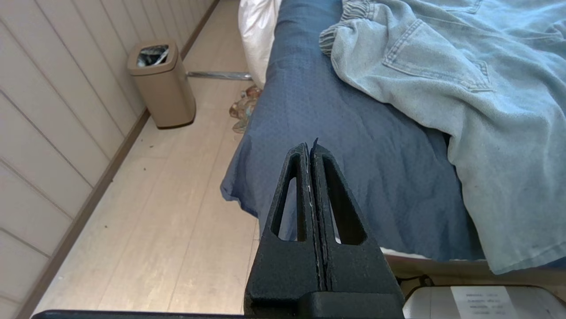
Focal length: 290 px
In this picture, how far from the camera is point (407, 30)? Tell me briefly.
Answer:
Around 41.9 centimetres.
Is it point (282, 264) or point (22, 201) that's farther from the camera? Tell me briefly.
Answer:
Farther: point (22, 201)
Range to point (550, 61)? Tell me briefly.
Answer:
Close to 40.5 centimetres.
How much is the distance from point (407, 30) to point (282, 264)? Tell me briefly.
Answer:
Roughly 44.6 centimetres.
How far back from the lens is point (158, 29)? Tell me briefly.
Answer:
Looks like 149.9 centimetres.
For this image, determine the depth of point (342, 134). Tell me briefly.
Answer:
Depth: 38.1 centimetres.
Need depth of point (218, 126) from the camera. Tell me briefly.
Answer:
About 131.8 centimetres from the camera.
